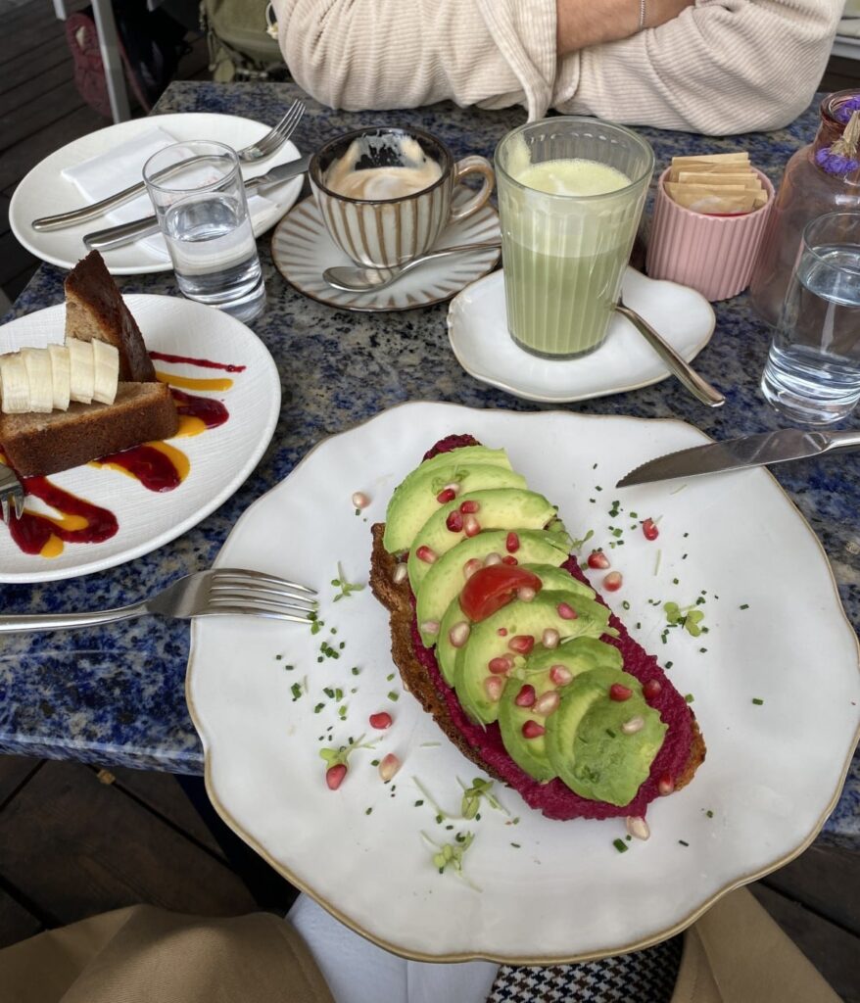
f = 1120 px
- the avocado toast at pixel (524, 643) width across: 84 mm
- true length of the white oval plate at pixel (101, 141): 190 mm
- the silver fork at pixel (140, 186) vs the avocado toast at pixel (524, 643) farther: the silver fork
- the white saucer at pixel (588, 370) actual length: 138 mm
